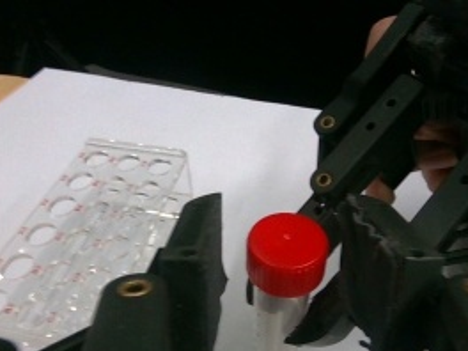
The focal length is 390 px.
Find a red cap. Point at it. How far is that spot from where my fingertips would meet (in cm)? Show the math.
Where the fingertips would meet: at (281, 238), depth ~ 11.4 cm
Red cap: at (288, 243), depth ~ 9.7 cm
Forward = object depth - fingertip depth = 9.7 - 11.4 = -1.7 cm
Right of the fingertips ~ 0.0 cm
Down from the fingertips ~ 0.0 cm
Distance = sqrt(forward**2 + right**2 + down**2) = sqrt((-1.7)**2 + 0.0**2 + 0.0**2) = 1.7 cm
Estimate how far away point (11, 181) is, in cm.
36.2
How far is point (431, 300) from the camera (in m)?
0.072
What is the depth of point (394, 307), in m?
0.073
